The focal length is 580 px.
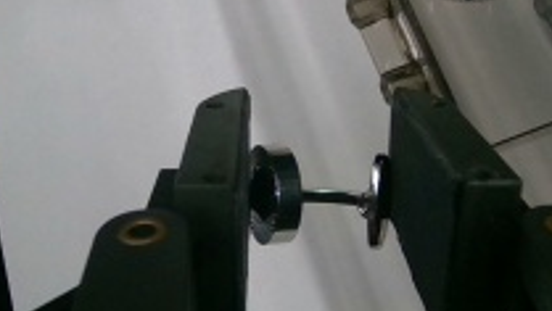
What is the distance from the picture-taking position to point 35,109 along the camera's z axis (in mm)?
245

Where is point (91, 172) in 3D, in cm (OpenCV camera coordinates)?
(-7.6, 0.7, 23.9)

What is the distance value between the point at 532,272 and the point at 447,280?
1.3 centimetres

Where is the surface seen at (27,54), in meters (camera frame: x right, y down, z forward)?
(-0.110, -0.045, 0.250)

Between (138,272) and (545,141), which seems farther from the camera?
(545,141)

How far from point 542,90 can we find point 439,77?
4.23 inches

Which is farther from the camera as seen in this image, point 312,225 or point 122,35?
point 122,35

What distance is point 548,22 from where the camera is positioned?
0.226m

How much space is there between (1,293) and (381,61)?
264 millimetres

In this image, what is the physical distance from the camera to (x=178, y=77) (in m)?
0.243

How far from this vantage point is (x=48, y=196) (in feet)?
0.782

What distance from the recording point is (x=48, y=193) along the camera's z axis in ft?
0.782

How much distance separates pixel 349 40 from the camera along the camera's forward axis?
241mm

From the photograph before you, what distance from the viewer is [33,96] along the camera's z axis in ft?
0.809

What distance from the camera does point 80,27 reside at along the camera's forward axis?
0.823 ft

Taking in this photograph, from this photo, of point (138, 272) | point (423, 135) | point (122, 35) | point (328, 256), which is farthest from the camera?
point (122, 35)

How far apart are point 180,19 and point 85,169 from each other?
76 millimetres

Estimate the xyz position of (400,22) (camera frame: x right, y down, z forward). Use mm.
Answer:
(33, -36, 151)

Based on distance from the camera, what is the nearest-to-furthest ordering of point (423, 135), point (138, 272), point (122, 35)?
1. point (138, 272)
2. point (423, 135)
3. point (122, 35)

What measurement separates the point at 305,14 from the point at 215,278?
7.30 inches

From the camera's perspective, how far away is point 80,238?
0.768ft

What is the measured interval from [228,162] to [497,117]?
6.99 inches

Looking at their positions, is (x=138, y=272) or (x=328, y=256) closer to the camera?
(x=138, y=272)
